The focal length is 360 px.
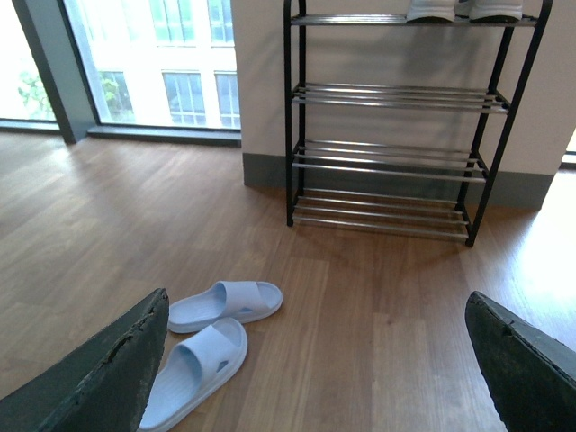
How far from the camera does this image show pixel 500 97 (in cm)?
86.2

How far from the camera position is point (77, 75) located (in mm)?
1588

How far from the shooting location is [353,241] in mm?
984

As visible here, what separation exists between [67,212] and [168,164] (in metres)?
0.440

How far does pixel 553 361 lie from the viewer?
71 millimetres

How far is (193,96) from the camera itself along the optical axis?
63.59 inches

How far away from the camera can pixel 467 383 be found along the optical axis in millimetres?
625

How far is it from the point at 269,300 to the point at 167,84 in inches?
49.44

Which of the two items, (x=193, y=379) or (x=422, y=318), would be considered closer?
(x=193, y=379)

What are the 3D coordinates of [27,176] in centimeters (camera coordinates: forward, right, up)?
(135.1, -99.3, 16.6)

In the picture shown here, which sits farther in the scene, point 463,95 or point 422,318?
point 463,95

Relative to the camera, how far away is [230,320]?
0.689 meters

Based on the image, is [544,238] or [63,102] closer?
[544,238]

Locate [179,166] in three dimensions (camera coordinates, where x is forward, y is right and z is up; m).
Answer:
(1.438, -0.437, 0.218)

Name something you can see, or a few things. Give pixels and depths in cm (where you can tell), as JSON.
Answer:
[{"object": "grey sneakers", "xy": [463, 10]}, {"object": "slides", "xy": [193, 364], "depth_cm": 61.3}]

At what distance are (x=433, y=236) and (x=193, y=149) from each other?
1.069 meters

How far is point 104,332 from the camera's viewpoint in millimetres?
78

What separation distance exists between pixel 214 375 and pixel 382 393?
0.289 m
